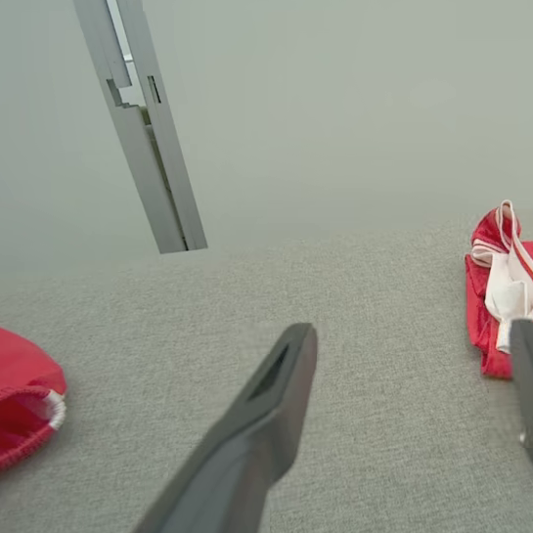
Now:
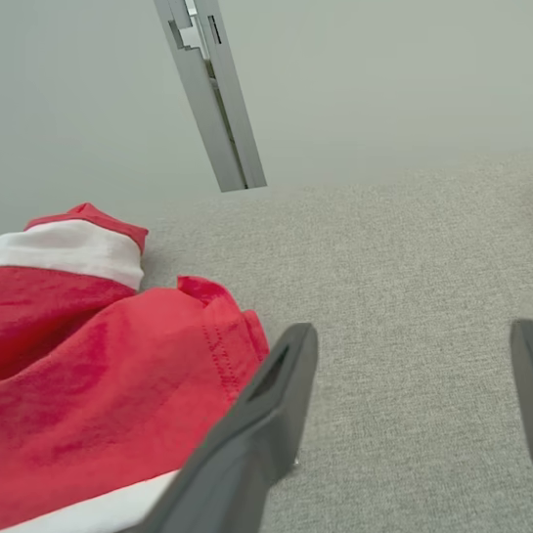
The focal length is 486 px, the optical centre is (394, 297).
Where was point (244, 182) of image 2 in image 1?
[185, 244]
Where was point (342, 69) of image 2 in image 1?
[283, 132]
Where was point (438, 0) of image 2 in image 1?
[376, 72]
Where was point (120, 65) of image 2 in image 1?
[55, 120]
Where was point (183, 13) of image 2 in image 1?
[122, 70]
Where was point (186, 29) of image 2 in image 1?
[125, 88]
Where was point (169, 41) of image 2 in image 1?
[107, 99]
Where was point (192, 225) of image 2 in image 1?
[115, 296]
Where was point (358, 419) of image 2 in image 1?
[266, 518]
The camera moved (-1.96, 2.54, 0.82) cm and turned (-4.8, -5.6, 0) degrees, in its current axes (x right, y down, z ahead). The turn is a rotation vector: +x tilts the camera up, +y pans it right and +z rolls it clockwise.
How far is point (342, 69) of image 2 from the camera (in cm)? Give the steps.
Match in image 1: (283, 132)
Lens distortion: small
Without the rotation = (283, 132) rotated by (4.8, 5.6, 0) degrees = (329, 89)
Disparity in y = 89 - 69 = 20 px
Pixels from centre = 89 - 297 = -208 px
Depth = (focal length * move down - pixels from centre * move ahead) / disparity = (486 * 2.54 - (-208) * 0.82) / 20 = (1234.44 - (-170.56)) / 20 = 1405 / 20 = 70.2 cm
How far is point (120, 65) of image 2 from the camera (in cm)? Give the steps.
Match in image 1: (55, 120)
Lens distortion: too large to triangulate
Estimated depth ~ 67.2 cm
